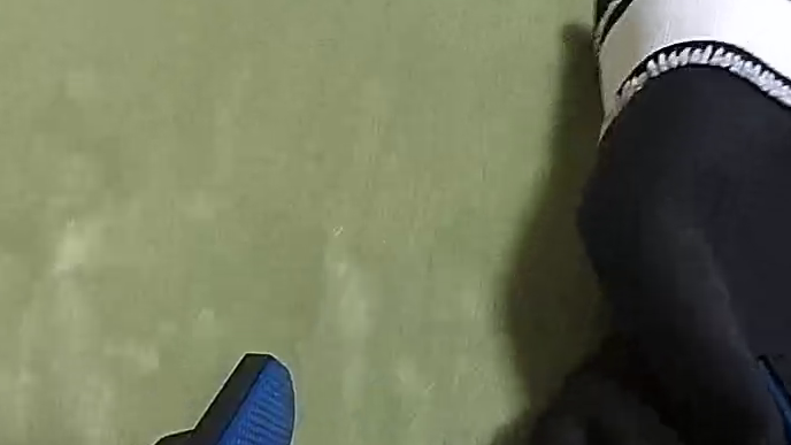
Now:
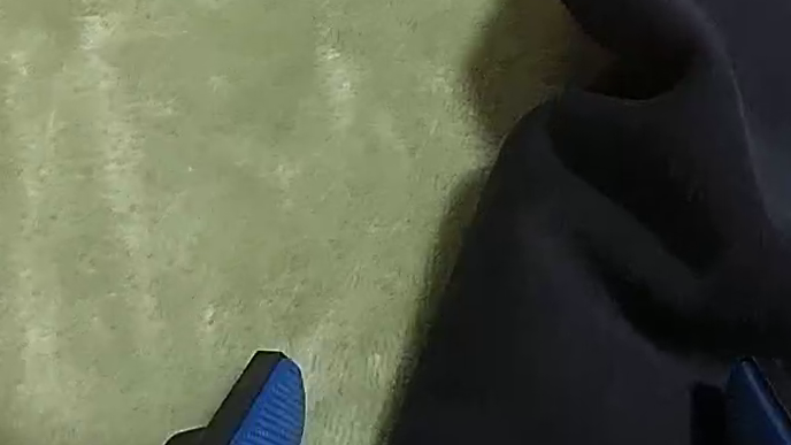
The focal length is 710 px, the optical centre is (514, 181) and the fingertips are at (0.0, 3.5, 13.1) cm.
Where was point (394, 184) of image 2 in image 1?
out of view
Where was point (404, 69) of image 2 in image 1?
[426, 285]
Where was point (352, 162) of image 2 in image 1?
[365, 420]
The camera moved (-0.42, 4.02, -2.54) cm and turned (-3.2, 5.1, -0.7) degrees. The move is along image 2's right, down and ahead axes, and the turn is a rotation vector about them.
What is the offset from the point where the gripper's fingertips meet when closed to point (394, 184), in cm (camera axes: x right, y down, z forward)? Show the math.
Match in image 1: out of view, so can't triangulate
Estimated depth ~ 15.1 cm
Right of the camera = (x - centre x) * depth / focal length = (394 - 514) * 15.1 / 710 = -2.6 cm
Down from the camera = (y - centre y) * depth / focal length = (184 - 181) * 15.1 / 710 = 0.1 cm
From the fingertips = (right, down, depth) - fingertips = (-2.6, 0.1, 15.1) - (0.0, 3.5, 13.1) = (-2.6, -3.4, 2.0) cm
Is that point where the fingertips would close? no
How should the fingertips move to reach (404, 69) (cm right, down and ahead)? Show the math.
Match in image 1: (426, 285)
Lens distortion: small
Corrected for the turn = (426, 285) rotated by (3.2, -5.1, 0.7) degrees = (361, 245)
Parallax in y = 245 - 69 = 176 px
Pixels from centre = 245 - 181 = 64 px
Depth = (focal length * move down - pixels from centre * move ahead) / parallax = (710 * 4.02 - 64 * (-2.54)) / 176 = (2854.2 - (-162.56)) / 176 = 3016.76 / 176 = 17.1 cm
Right of the camera = (x - centre x) * depth / focal length = (404 - 514) * 17.1 / 710 = -2.6 cm
Down from the camera = (y - centre y) * depth / focal length = (69 - 181) * 17.1 / 710 = -2.7 cm
From the fingertips = (right, down, depth) - fingertips = (-2.6, -2.7, 17.1) - (0.0, 3.5, 13.1) = (-2.6, -6.2, 4.0) cm
Is that point where the fingertips would close? no
